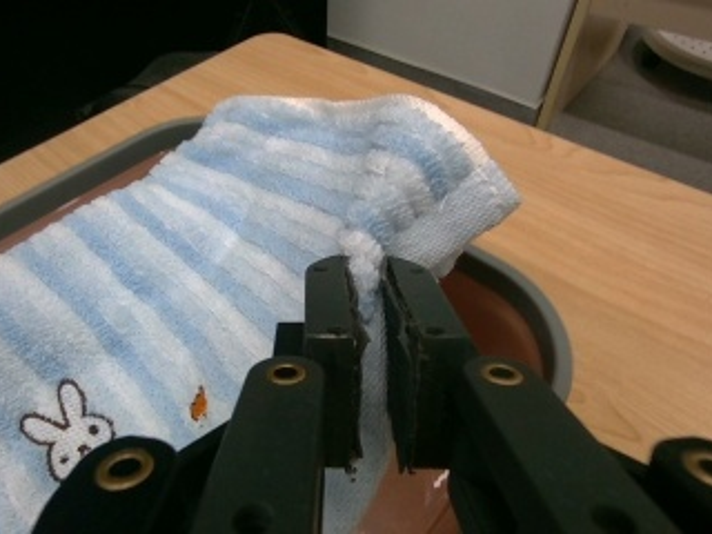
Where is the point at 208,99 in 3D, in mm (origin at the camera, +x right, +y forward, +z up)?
(-122, 388, 138)

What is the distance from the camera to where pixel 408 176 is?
0.431ft

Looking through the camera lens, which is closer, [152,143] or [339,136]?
[339,136]

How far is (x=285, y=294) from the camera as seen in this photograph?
13.6 cm

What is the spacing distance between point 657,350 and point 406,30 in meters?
1.30

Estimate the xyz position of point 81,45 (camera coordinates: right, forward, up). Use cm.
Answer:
(-68.8, 115.5, 55.5)

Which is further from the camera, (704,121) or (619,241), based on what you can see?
(704,121)

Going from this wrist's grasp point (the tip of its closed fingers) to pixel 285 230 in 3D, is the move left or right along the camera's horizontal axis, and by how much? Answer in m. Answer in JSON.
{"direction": "left", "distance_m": 0.024}

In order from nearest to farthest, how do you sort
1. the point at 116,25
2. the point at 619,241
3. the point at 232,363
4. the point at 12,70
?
the point at 232,363 < the point at 619,241 < the point at 12,70 < the point at 116,25

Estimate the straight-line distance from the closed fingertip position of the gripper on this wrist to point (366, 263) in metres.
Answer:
0.007

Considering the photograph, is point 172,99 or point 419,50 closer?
point 172,99

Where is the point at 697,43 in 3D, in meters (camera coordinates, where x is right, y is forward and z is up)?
(0.974, 1.450, 0.641)

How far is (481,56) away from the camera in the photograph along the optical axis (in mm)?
1295

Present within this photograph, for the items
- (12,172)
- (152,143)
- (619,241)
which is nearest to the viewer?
(152,143)

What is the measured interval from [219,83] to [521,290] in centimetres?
34.4

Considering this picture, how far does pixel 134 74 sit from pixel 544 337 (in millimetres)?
1469

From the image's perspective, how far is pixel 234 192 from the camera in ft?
0.56

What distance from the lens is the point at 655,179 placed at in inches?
12.91

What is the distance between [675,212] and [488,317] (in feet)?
0.70

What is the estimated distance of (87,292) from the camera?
0.14 meters

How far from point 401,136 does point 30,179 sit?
0.30 m

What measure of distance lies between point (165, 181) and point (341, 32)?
1448 mm

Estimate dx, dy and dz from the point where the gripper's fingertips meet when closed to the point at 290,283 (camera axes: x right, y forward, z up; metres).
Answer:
(-0.020, 0.026, 0.002)

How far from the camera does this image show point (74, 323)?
0.14 m

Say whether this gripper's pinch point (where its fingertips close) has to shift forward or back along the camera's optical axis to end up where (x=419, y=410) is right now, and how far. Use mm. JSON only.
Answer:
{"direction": "back", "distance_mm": 34}

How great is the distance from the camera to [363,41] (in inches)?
56.67

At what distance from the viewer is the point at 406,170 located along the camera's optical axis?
133mm
